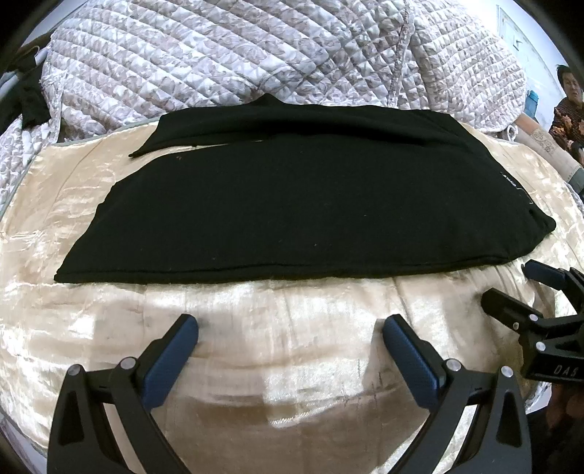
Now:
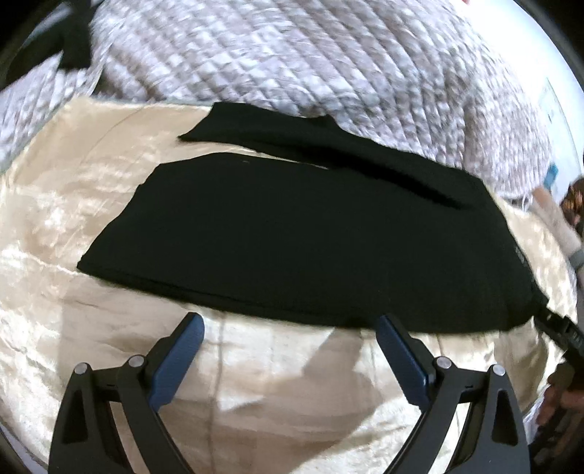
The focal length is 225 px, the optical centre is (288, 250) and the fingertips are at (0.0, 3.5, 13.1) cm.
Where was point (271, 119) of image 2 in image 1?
[210, 113]
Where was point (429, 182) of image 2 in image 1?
[390, 128]
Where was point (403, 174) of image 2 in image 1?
[356, 126]
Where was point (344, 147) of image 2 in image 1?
[284, 116]
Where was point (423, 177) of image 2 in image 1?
[382, 124]
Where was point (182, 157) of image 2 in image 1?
[132, 171]
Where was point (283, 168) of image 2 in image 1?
[218, 152]
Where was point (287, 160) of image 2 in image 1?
[220, 144]
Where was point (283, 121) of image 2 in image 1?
[221, 111]
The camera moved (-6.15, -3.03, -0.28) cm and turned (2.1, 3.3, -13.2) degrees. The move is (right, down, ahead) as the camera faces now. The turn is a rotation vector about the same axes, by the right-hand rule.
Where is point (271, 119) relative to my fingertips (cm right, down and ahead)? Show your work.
Same point in image 1: (210, 113)
Lens distortion: too large to triangulate
Depth by eye: about 27.9 cm
Right of the camera: about -2.4 cm
Down from the camera: about -18.6 cm
From the fingertips = (right, down, depth) - fingertips = (-2.4, -18.6, 27.9) - (0.0, 3.5, 13.1) = (-2.4, -22.1, 14.8) cm
Would closing now pinch that exact spot? no
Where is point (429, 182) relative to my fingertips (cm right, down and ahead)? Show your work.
Same point in image 1: (390, 128)
Lens distortion: too large to triangulate
Depth by eye: about 25.7 cm
Right of the camera: about 19.6 cm
Down from the camera: about -9.4 cm
From the fingertips = (right, down, depth) - fingertips = (19.6, -9.4, 25.7) - (0.0, 3.5, 13.1) = (19.6, -12.9, 12.6) cm
Would closing now pinch that exact spot? no
